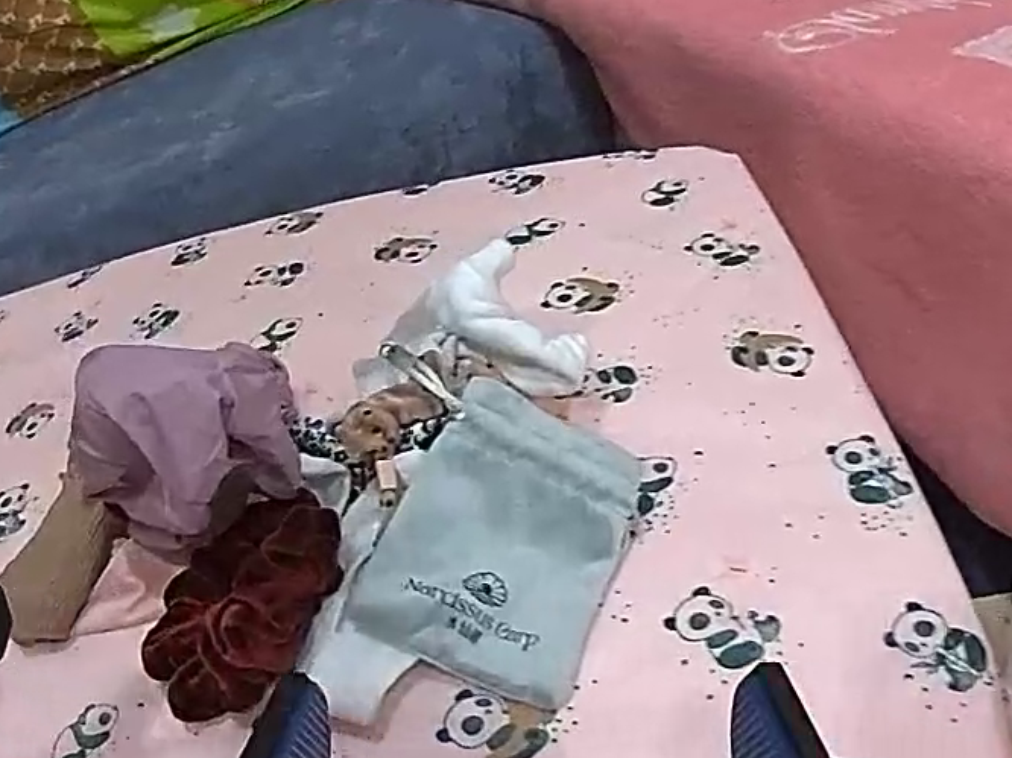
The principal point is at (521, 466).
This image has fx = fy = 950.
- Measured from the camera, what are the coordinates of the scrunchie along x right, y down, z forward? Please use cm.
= (-9.2, 4.2, 28.5)
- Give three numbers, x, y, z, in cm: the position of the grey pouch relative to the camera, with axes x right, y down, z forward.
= (-1.1, 3.3, 30.4)
